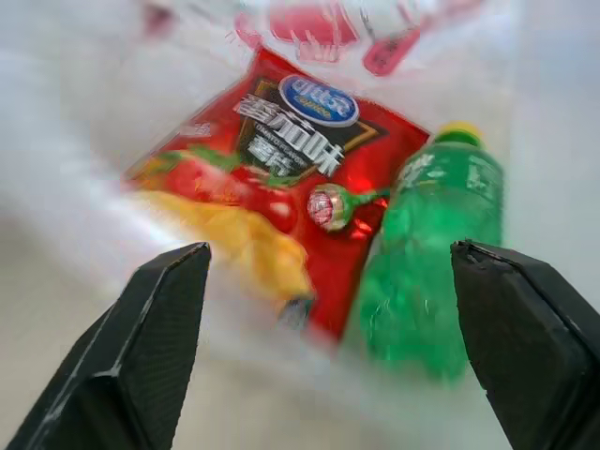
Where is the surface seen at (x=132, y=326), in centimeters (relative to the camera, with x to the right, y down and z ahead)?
(-2.7, 1.7, 6.2)

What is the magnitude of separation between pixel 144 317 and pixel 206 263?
0.113 ft

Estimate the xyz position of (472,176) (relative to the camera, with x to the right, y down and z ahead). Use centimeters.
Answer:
(8.1, -2.2, 16.8)

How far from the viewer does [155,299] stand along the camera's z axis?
0.219ft

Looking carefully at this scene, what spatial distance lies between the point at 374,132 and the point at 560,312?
160 mm

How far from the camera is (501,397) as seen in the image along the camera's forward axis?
0.073 meters

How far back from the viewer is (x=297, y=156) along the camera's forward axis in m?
0.185

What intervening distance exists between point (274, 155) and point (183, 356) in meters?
0.124

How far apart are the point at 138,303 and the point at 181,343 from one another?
16mm

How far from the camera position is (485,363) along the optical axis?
79mm

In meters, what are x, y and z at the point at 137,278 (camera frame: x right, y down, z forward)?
(-0.031, 0.011, 0.072)

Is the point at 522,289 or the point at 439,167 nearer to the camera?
the point at 522,289

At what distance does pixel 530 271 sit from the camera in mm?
72

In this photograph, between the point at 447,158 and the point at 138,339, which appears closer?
the point at 138,339

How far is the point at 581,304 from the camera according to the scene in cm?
6.3

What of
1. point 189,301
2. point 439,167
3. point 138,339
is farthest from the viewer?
point 439,167

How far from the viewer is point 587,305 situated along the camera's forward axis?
6.3cm

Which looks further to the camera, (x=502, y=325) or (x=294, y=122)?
(x=294, y=122)

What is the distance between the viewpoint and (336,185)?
18.2cm

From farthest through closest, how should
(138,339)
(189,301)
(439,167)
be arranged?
(439,167) → (189,301) → (138,339)

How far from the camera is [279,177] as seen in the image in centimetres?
17.9

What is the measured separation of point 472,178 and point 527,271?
0.107m

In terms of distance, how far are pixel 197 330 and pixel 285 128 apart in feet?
0.419
